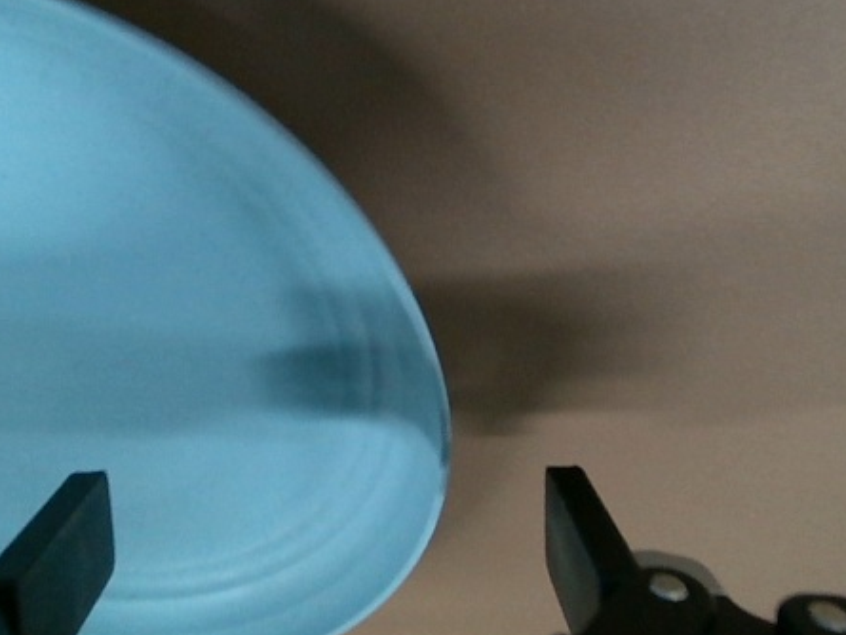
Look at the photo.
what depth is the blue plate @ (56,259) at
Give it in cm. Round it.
17 centimeters
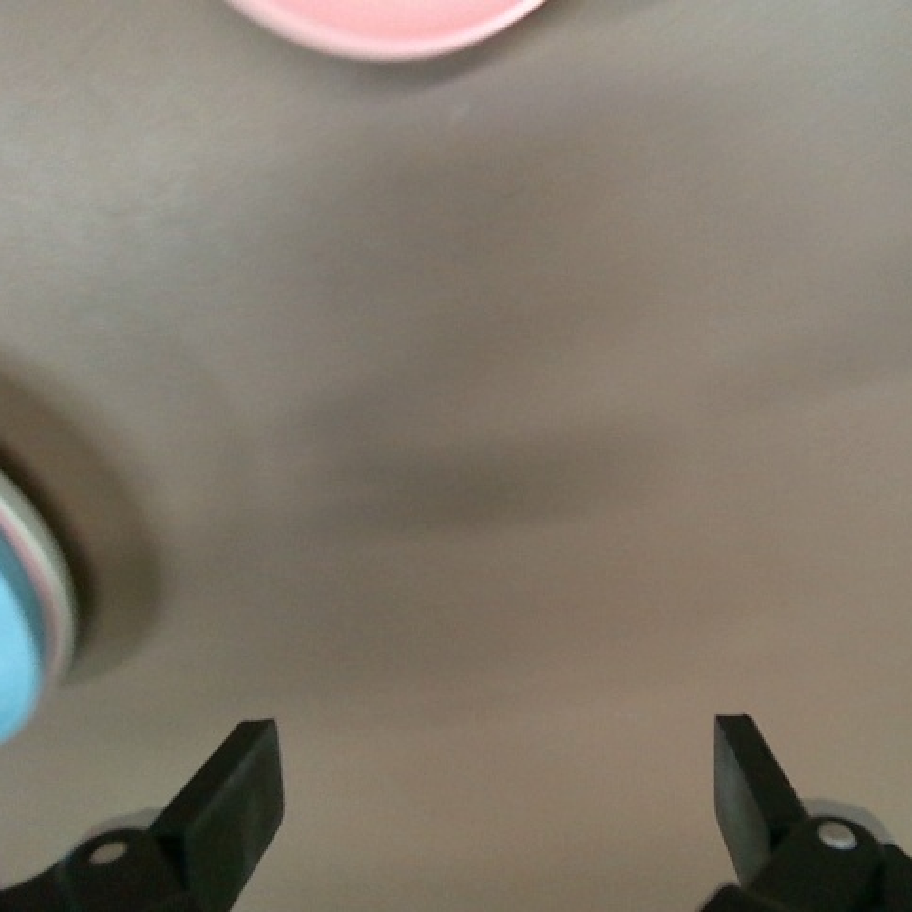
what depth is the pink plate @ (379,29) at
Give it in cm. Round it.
22 centimeters
